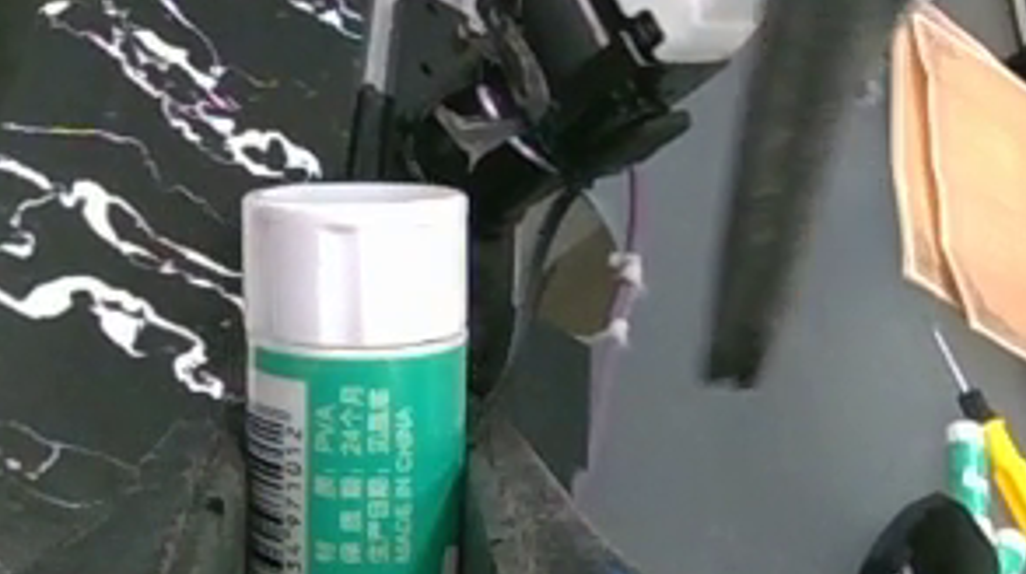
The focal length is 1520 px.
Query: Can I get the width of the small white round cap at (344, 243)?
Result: From the image, the width of the small white round cap at (344, 243) is estimated at 1.8 cm.
